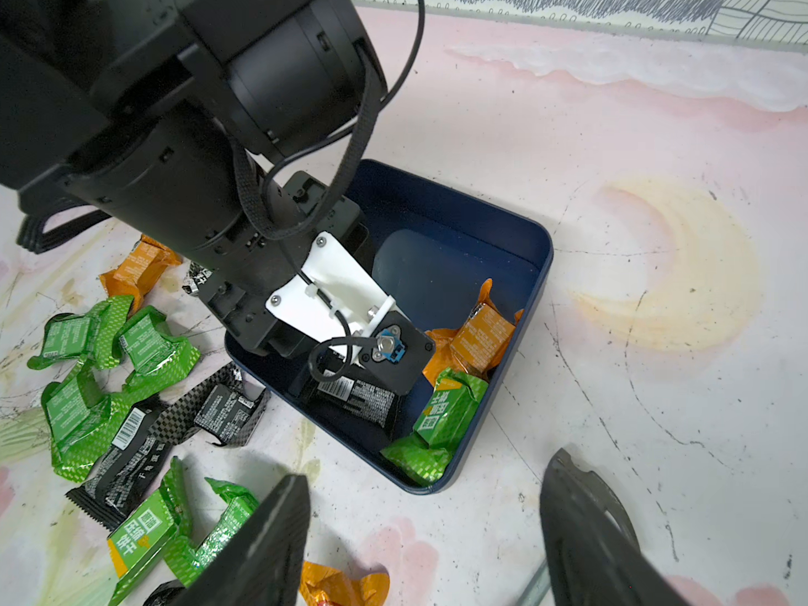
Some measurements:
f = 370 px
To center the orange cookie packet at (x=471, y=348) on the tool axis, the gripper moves 35 millimeters to the right and 74 millimeters down.
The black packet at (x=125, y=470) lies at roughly 275 millimeters from the camera.
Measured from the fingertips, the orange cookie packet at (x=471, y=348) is 180 millimeters away.
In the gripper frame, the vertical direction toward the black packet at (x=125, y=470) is down.
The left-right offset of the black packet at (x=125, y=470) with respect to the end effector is 220 millimeters to the left.
